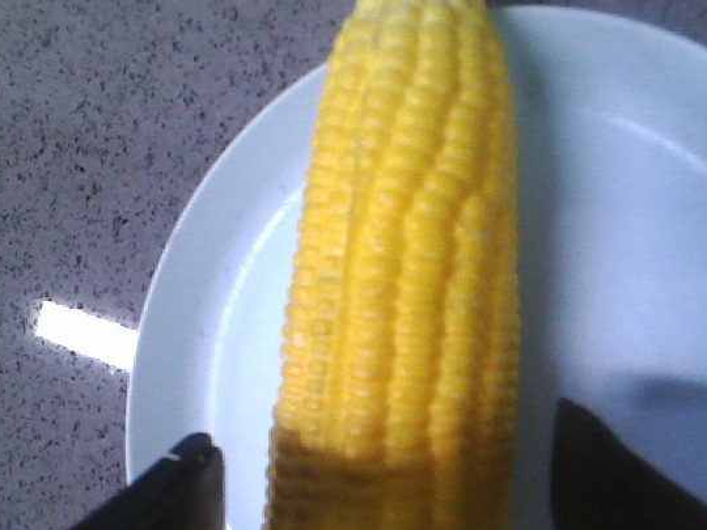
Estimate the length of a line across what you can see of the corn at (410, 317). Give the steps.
Real size ~ 4.5 cm
Edge pixels: (288, 306), (519, 328)
Size in pixels = sqrt((519 - 288)**2 + (328 - 306)**2) = 232 px
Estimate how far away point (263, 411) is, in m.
0.184
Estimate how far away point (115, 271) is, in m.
0.224
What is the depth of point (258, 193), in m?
0.182
